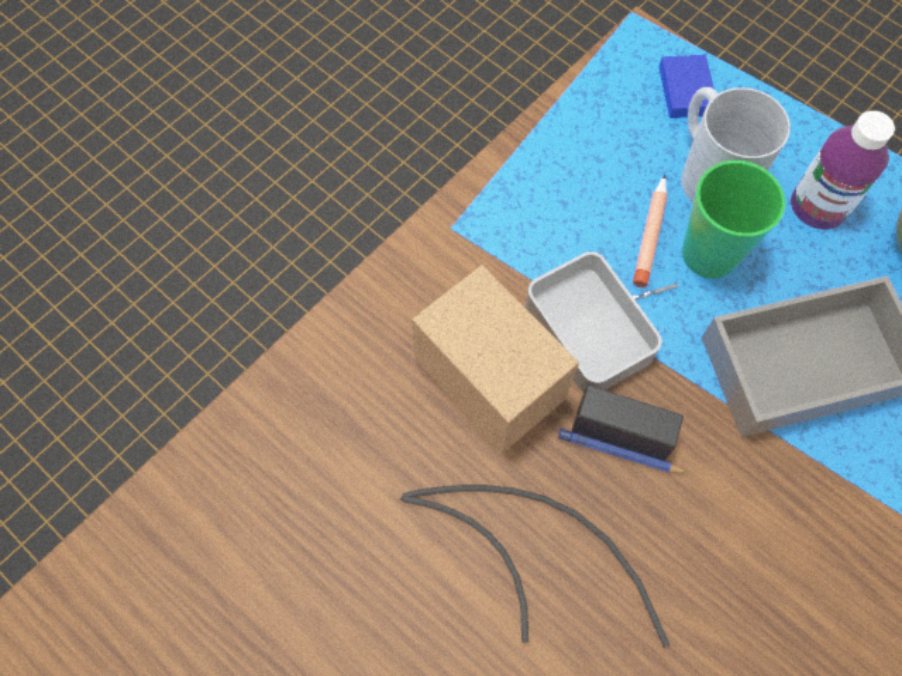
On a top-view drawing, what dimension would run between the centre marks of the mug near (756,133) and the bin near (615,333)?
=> 20.7 cm.
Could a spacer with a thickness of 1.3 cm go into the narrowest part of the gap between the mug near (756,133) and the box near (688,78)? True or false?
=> True.
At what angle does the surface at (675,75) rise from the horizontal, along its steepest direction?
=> 0°.
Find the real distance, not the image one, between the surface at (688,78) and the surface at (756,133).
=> 10.7 cm.
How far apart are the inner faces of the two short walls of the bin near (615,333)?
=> 10.6 cm.
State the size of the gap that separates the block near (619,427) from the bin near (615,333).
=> 0.8 cm.
